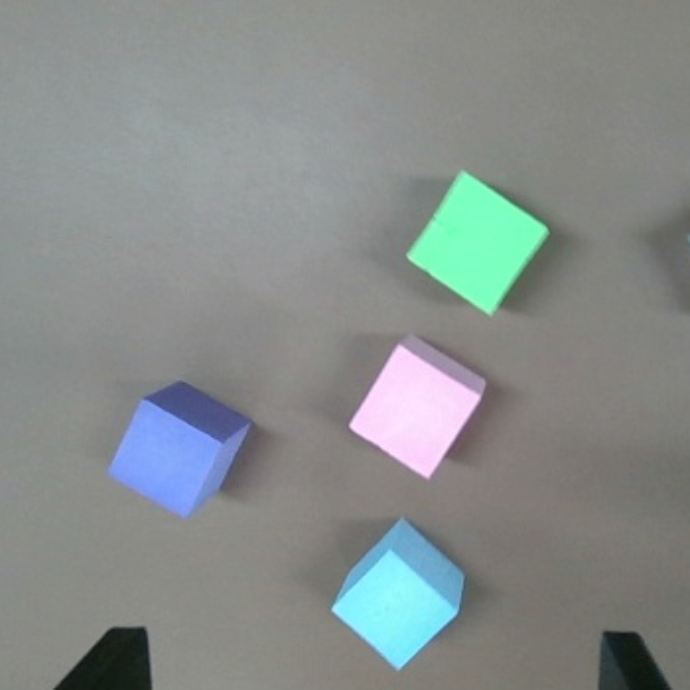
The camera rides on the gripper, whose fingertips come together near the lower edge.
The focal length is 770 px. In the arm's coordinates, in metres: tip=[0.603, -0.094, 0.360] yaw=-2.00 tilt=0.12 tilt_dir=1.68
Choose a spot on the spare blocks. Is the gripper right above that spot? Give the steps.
Spare blocks: pixel (416, 409)
Where the gripper would land: (456, 413)
Error right in the image ≈ -0.025 m
Error up in the image ≈ 0.003 m
Image right, in the arm's axes = (cos(yaw), sin(yaw)) = (cos(-2.00), sin(-2.00)) = (-0.416, -0.909)
Image up, in the arm's axes = (-sin(yaw), cos(yaw)) = (0.909, -0.416)
Move = error right × image right + error up × image up = -0.025 × (-0.416, -0.909) + 0.003 × (0.909, -0.416) = (0.013, 0.021) m
Goal = tip + move = (0.603, -0.094) + (0.013, 0.021) = (0.616, -0.073) m
Distance to move = √(0.013² + 0.021²) = 0.025 m
Lined up (within 0.02 m)? 0.025 ≥ 0.02, so no
